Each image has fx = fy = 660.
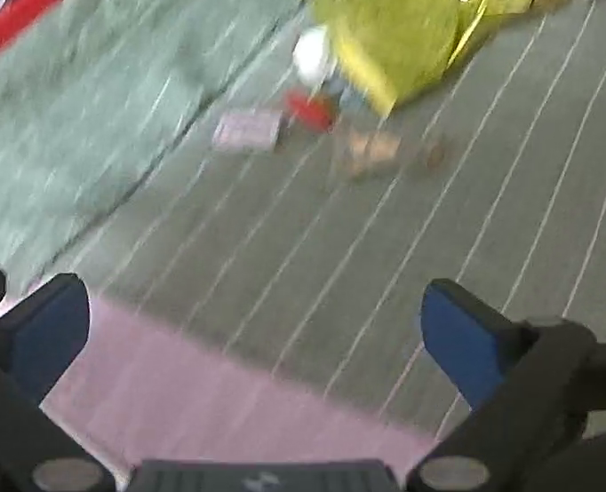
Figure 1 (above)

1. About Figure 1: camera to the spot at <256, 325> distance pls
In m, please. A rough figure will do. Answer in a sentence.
Measured from the camera, the spot at <256, 325> is 0.35 m away.
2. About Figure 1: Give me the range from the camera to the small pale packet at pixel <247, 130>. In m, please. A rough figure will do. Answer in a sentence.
The camera sees the small pale packet at pixel <247, 130> at a depth of 0.43 m.
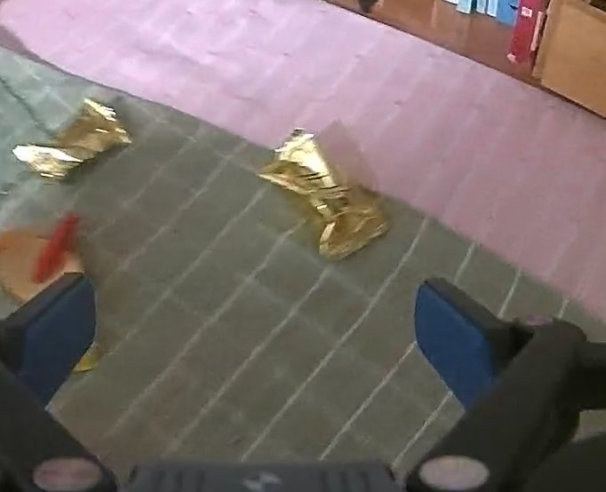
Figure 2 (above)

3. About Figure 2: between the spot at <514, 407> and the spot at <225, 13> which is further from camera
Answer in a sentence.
Between the spot at <514, 407> and the spot at <225, 13>, the more distant from the lens is the spot at <225, 13>.
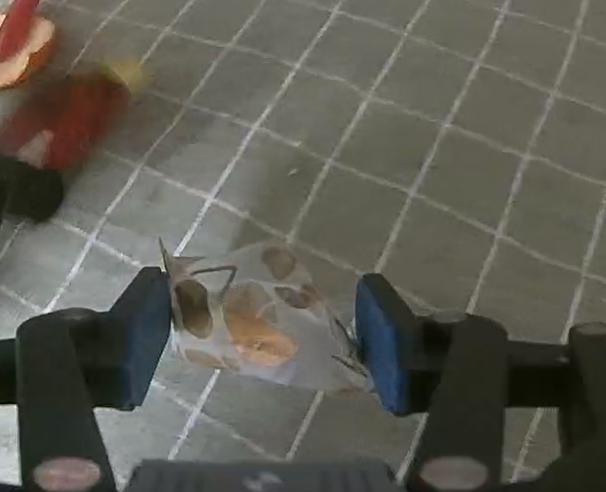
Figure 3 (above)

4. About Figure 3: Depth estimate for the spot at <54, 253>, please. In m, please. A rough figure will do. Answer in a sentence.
Seen from the camera, the spot at <54, 253> lies at a depth of 0.21 m.
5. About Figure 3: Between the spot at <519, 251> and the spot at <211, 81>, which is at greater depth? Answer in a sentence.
Between the spot at <519, 251> and the spot at <211, 81>, the more distant from the lens is the spot at <211, 81>.
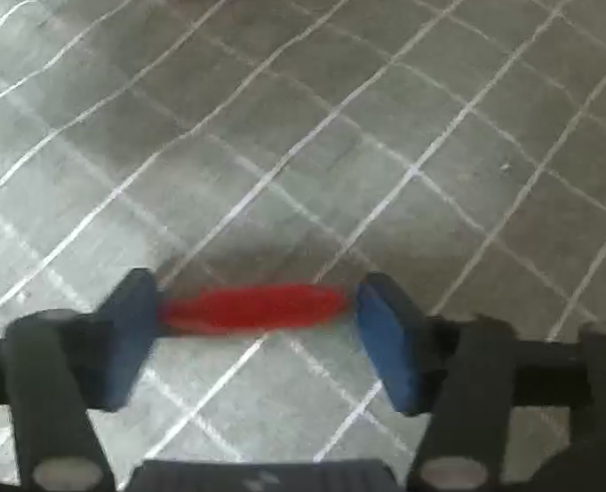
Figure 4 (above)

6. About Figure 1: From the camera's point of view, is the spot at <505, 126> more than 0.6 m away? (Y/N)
N
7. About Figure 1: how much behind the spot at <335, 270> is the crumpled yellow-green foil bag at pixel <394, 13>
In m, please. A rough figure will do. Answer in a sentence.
The additional distance from the camera to the crumpled yellow-green foil bag at pixel <394, 13>, beyond the spot at <335, 270>, is 0.05 m.
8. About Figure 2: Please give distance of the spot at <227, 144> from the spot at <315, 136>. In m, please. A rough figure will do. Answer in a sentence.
Measured in 3D, the distance from the spot at <227, 144> to the spot at <315, 136> is 0.05 m.
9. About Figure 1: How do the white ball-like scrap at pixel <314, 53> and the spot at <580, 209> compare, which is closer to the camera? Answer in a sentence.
Between the white ball-like scrap at pixel <314, 53> and the spot at <580, 209>, the one closer to the camera is the spot at <580, 209>.
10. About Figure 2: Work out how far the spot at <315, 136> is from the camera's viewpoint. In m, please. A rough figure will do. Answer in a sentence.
The range from the camera to the spot at <315, 136> is 0.40 m.
